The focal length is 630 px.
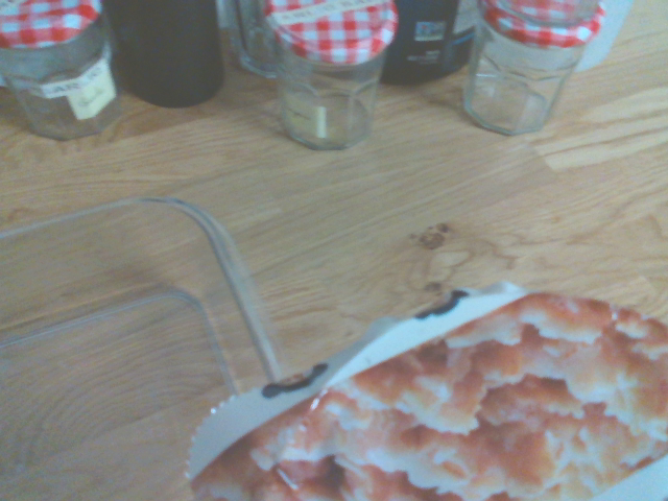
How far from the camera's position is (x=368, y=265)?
405 mm

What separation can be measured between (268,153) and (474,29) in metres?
0.183

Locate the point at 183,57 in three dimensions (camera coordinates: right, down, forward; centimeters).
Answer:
(-10.5, -12.9, 44.0)

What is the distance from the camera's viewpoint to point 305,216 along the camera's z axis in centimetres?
42.3

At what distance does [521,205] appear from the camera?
0.442 meters

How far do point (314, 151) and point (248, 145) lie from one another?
47 mm

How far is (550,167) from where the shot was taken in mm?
464

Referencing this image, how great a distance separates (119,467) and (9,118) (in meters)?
0.268

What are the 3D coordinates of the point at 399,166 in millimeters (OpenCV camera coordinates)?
(46, -56, 455)

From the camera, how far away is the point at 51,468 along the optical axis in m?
0.321

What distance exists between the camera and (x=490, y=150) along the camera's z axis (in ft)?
1.541

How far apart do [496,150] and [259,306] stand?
215 mm

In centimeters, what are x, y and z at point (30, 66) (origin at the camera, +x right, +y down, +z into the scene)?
(-18.5, -10.8, 38.8)

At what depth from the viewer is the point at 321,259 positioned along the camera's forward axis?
405mm

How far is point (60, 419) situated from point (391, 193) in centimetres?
24.7

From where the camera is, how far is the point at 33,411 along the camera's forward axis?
337 millimetres

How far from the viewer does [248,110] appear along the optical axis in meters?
0.475

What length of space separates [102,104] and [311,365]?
0.233 meters
